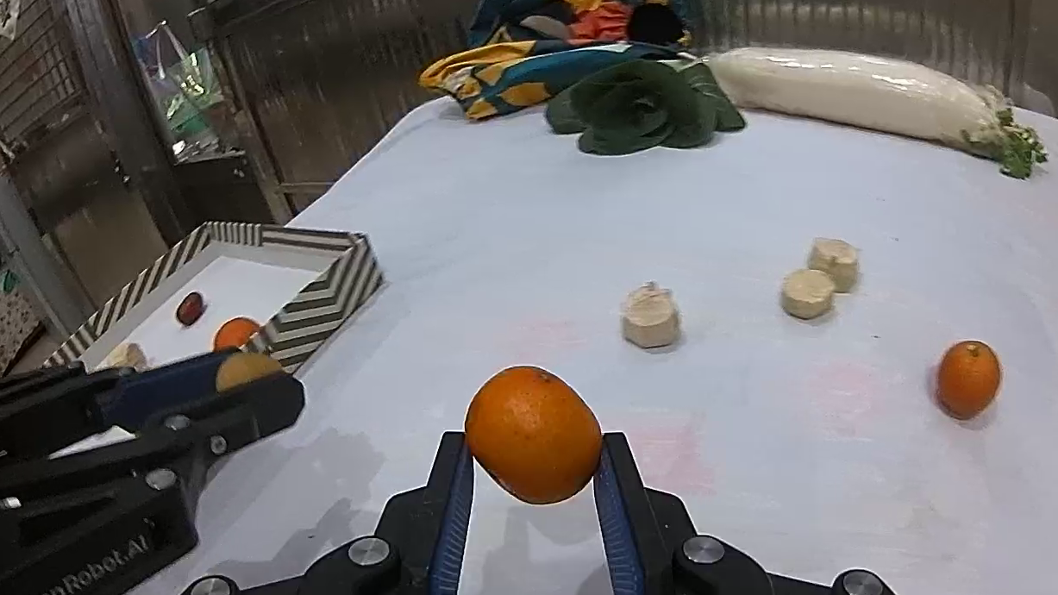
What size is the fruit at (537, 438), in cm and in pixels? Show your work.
True size ≈ 3.1 cm
Edge pixels: (483, 384), (584, 485)
Size in the image = √((584 - 483)² + (485 - 384)²) = 143 px
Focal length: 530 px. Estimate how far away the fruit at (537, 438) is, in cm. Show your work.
Depth = focal length × true size / size in the image = 530 × 3.1 / 143 = 11.5 cm
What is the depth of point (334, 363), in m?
0.287
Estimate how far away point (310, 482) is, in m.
0.223
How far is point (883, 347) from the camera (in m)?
0.215
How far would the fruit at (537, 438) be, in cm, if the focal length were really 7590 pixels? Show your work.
Depth = focal length × true size / size in the image = 7590 × 3.1 / 143 = 164.5 cm
